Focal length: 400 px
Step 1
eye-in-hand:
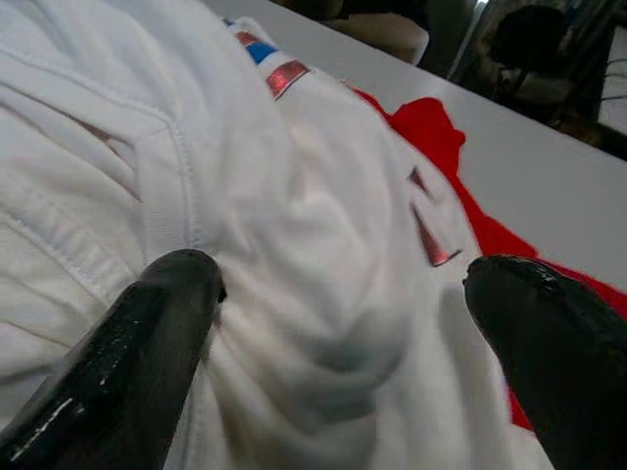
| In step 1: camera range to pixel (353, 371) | 4.0 inches |
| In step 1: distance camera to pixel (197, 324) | 3.3 inches |
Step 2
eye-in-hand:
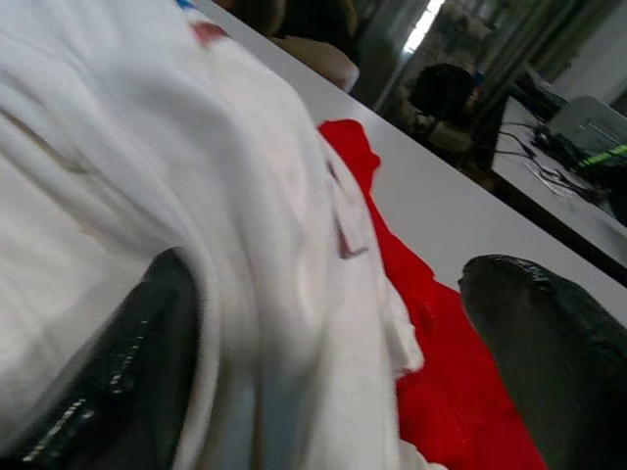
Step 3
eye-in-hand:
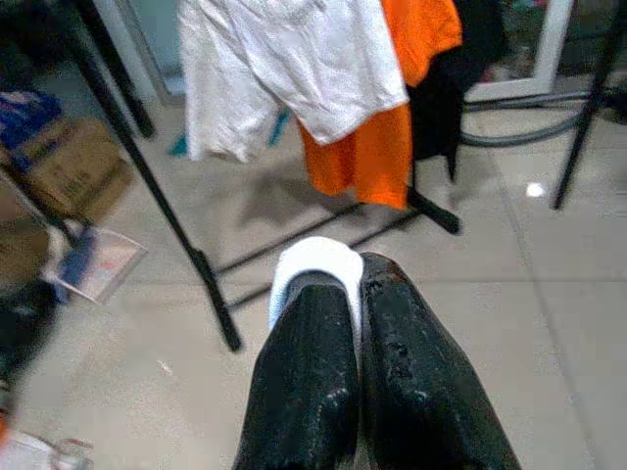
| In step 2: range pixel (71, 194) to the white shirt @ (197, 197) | 1.3 inches |
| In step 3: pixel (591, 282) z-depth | 36.2 inches |
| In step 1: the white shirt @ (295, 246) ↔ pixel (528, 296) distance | 2.2 inches |
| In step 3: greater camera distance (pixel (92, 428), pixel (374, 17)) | pixel (92, 428) |
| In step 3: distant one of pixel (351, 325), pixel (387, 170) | pixel (387, 170) |
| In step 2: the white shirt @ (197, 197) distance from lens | 3.8 inches |
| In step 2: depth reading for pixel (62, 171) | 3.9 inches |
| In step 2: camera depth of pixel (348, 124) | 18.9 inches |
